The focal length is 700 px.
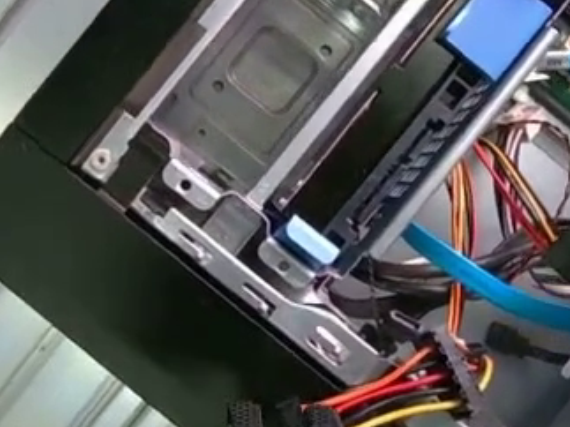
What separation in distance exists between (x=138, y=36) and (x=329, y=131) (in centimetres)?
6.3

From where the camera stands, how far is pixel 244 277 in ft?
0.63

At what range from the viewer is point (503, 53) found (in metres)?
0.20

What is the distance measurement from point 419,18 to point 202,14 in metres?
0.06

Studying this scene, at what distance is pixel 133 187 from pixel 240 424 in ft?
0.24

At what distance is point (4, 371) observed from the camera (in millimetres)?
362

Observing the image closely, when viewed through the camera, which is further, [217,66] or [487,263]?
[217,66]

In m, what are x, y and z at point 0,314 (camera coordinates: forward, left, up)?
(0.361, 0.149, -0.053)

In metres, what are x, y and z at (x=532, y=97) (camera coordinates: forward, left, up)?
(0.357, -0.124, 0.059)

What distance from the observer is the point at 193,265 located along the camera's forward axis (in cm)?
19.0

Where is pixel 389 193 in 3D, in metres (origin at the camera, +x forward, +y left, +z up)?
(0.209, -0.030, 0.006)

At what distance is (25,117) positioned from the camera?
0.18 meters

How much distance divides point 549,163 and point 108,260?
254 millimetres

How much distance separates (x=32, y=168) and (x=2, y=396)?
22.6cm

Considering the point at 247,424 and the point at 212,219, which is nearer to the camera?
the point at 247,424

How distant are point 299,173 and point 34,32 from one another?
0.21 m

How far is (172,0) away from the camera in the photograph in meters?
0.18

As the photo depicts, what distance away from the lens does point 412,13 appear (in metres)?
0.20

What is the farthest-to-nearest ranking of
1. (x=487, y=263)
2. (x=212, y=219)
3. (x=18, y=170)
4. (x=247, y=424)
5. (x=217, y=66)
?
(x=217, y=66) > (x=487, y=263) > (x=212, y=219) > (x=18, y=170) > (x=247, y=424)

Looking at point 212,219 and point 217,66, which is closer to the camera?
point 212,219

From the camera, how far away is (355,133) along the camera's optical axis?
0.676 ft

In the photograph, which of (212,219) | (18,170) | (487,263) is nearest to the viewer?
(18,170)

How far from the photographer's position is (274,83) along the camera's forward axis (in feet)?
1.16
